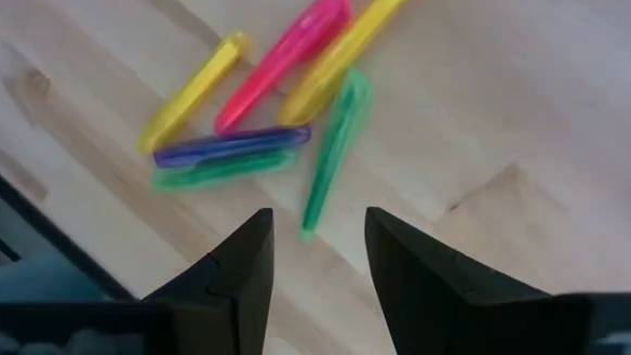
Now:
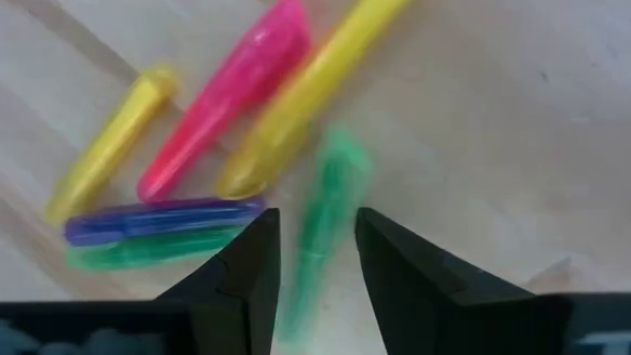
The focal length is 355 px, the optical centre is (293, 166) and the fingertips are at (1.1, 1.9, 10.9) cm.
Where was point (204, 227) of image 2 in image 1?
[266, 149]
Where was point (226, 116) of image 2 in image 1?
[289, 65]
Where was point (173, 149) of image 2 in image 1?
[245, 92]
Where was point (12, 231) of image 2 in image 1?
[99, 167]
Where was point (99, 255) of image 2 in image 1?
[179, 177]
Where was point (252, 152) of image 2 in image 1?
[306, 91]
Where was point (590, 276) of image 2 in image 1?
[532, 174]
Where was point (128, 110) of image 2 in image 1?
[214, 63]
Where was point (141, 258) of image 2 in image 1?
[212, 177]
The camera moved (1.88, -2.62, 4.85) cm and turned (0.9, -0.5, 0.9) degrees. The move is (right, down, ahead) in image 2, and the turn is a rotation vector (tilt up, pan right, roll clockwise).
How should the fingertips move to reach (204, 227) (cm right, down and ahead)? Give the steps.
Same point in image 1: (266, 149)
Lens distortion: small
With the camera's turn undone = (266, 149) rotated by (-0.9, 0.5, -0.9) degrees = (269, 155)
Disparity in y = 155 - 227 = -72 px
Pixels from centre = 155 - 166 = -11 px
Depth = (focal length * move down - pixels from centre * move ahead) / disparity = (355 * (-2.62) - (-11) * 4.85) / (-72) = (-930.1 - (-53.35)) / (-72) = -876.75 / (-72) = 12.2 cm
Right of the camera = (x - centre x) * depth / focal length = (204 - 293) * 12.2 / 355 = -3.1 cm
Down from the camera = (y - centre y) * depth / focal length = (227 - 166) * 12.2 / 355 = 2.1 cm
From the fingertips = (right, down, depth) - fingertips = (-3.1, 2.1, 12.2) - (1.1, 1.9, 10.9) = (-4.2, 0.2, 1.3) cm
Between the fingers? maybe
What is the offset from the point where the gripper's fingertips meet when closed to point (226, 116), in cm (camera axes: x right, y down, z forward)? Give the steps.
Same point in image 1: (289, 65)
Lens distortion: small
With the camera's turn undone = (289, 65) rotated by (-0.9, 0.5, -0.9) degrees = (291, 71)
Disparity in x = 291 - 226 = 65 px
Pixels from centre = 291 - 293 = -2 px
Depth = (focal length * move right - pixels from centre * move ahead) / disparity = (355 * 1.88 - (-2) * 4.85) / 65 = (667.4 - (-9.7)) / 65 = 677.1 / 65 = 10.4 cm
Right of the camera = (x - centre x) * depth / focal length = (226 - 293) * 10.4 / 355 = -2.0 cm
Down from the camera = (y - centre y) * depth / focal length = (116 - 166) * 10.4 / 355 = -1.5 cm
From the fingertips = (right, down, depth) - fingertips = (-2.0, -1.5, 10.4) - (1.1, 1.9, 10.9) = (-3.1, -3.4, -0.5) cm
Between the fingers? no
